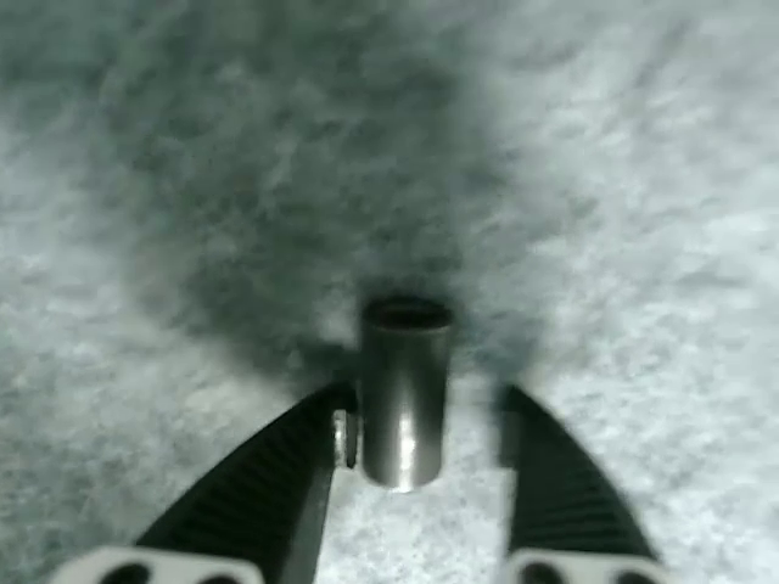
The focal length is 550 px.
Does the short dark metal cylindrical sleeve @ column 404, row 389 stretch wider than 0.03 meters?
No

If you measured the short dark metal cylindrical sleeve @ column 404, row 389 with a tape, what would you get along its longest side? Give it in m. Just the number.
0.04

